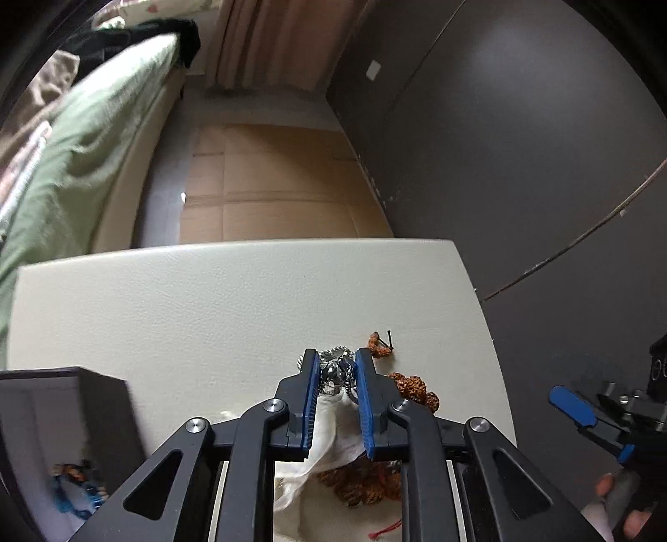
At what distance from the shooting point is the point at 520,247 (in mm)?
458

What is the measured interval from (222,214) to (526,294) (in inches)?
32.42

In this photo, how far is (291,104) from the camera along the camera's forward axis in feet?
3.46

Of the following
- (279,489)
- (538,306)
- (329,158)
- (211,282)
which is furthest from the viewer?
(329,158)

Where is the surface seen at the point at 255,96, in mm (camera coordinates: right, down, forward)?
(-413, -1001, 1004)

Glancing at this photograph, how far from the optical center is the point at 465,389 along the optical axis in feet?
0.61

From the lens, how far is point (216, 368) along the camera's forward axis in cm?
13.5

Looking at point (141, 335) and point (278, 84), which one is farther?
point (278, 84)

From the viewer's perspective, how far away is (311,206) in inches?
31.68

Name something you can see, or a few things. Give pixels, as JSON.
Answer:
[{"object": "silver chain", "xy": [338, 372]}]

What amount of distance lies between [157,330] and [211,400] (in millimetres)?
54

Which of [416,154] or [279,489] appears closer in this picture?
[279,489]

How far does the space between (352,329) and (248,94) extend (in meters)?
1.41

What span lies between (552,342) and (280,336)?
55.7cm

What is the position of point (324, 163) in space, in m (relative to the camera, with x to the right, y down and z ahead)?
(-0.043, -0.497, 0.924)

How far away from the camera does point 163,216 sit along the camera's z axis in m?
0.61

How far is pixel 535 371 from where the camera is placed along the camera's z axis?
1.409ft

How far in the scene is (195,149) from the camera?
75.0 centimetres
